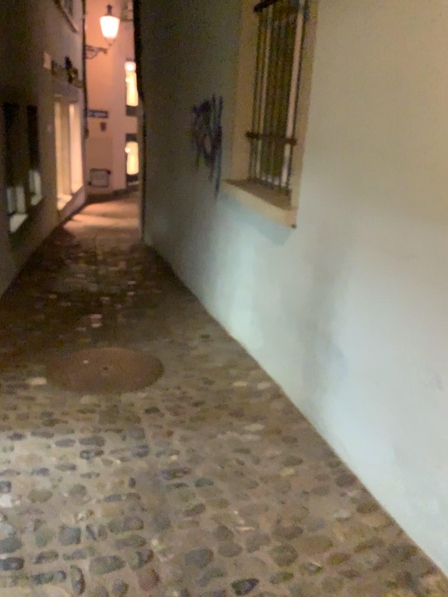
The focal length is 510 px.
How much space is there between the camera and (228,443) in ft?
7.75

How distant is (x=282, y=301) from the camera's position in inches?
116

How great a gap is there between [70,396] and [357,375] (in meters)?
1.54

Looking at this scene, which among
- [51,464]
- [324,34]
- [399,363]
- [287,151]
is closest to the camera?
[399,363]

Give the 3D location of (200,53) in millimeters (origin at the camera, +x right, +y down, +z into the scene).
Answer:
(-200, -2122, 4504)

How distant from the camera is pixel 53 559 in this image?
1.65m

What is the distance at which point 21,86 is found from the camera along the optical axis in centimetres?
472

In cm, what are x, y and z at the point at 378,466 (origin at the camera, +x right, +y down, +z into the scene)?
(60, 68, 197)

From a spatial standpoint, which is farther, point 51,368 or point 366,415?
point 51,368

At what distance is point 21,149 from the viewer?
186 inches

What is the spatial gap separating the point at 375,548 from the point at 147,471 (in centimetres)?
95

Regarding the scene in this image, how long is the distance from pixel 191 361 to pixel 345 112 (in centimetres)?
181

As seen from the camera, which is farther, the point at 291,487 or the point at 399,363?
the point at 291,487

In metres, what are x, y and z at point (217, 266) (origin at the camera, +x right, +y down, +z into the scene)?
(-0.05, -0.22, 4.23)

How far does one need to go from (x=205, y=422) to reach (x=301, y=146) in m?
1.48

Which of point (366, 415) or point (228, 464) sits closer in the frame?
point (366, 415)

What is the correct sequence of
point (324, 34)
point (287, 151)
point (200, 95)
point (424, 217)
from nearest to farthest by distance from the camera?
1. point (424, 217)
2. point (324, 34)
3. point (287, 151)
4. point (200, 95)

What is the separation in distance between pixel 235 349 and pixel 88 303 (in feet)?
5.02

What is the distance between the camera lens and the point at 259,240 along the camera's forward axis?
11.0ft

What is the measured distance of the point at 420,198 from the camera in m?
1.68

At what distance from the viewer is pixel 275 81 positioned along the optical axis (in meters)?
3.32

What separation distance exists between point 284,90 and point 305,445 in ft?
7.14

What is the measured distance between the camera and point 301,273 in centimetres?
267
